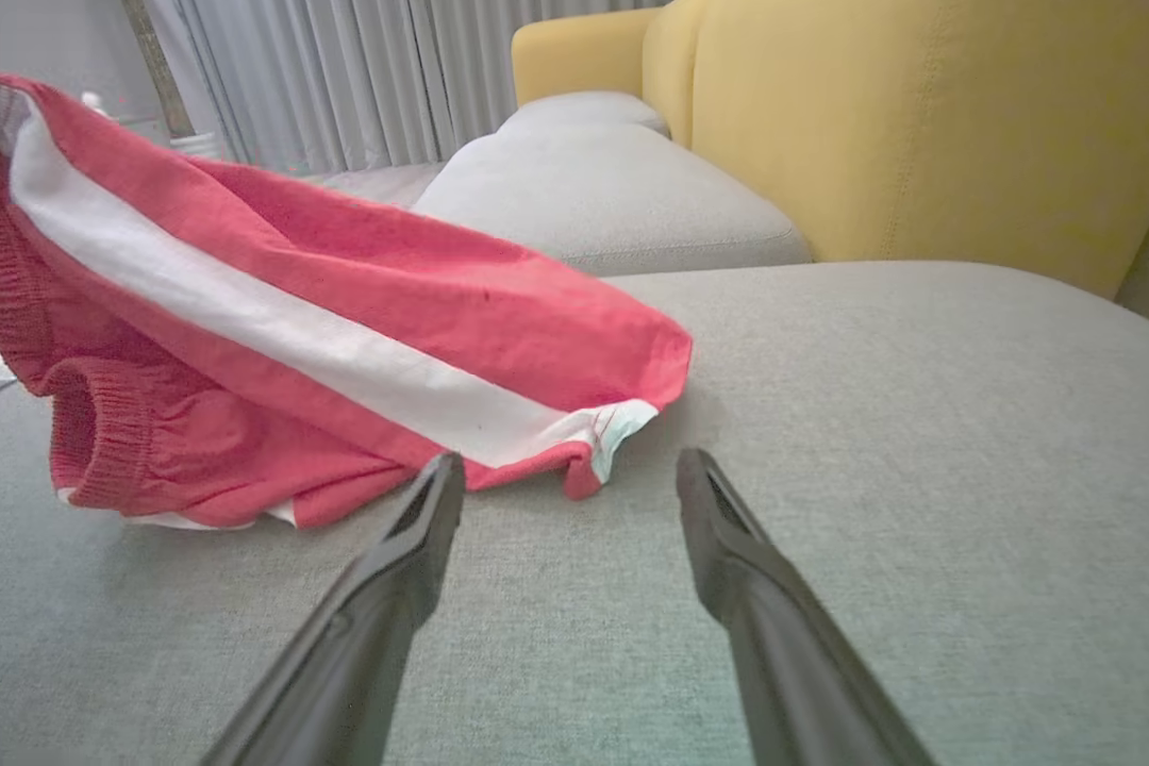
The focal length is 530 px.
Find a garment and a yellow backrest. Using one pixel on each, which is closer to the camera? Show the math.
Garment: at (276, 336), depth ~ 19.6 cm
Yellow backrest: at (956, 129), depth ~ 47.7 cm
Comparison: 19.6 < 47.7
Answer: garment
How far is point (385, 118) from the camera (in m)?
3.270
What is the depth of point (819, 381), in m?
0.265
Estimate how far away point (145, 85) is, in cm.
271.5
